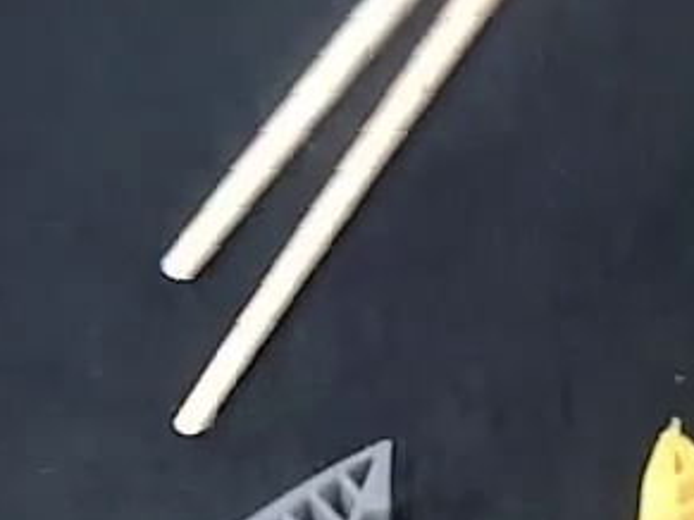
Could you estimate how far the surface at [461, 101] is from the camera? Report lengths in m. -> 0.214 meters.
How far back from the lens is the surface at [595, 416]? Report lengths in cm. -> 19.9 centimeters.
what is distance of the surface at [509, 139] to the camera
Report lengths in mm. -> 210 millimeters.
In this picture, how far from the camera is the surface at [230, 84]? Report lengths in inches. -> 9.1 inches.
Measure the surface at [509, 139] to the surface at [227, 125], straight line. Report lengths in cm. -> 5.9 centimeters.
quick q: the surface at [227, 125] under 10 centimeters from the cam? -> No.
